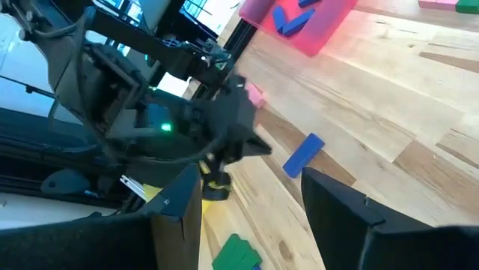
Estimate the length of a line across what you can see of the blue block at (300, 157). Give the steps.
Real size: about 7.7 cm
Edge pixels: (287, 173), (318, 137)
Size in pixels = sqrt((318 - 287)^2 + (173 - 137)^2) = 48 px
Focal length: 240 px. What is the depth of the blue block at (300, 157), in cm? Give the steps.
Distance = focal length * real size / size in pixels = 240 * 7.7 / 48 = 38.5 cm
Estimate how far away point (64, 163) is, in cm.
59.6
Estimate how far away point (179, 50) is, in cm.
56.6
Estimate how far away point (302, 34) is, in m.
0.407
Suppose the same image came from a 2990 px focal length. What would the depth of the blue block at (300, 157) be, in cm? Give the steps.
Distance = focal length * real size / size in pixels = 2990 * 7.7 / 48 = 479.6 cm
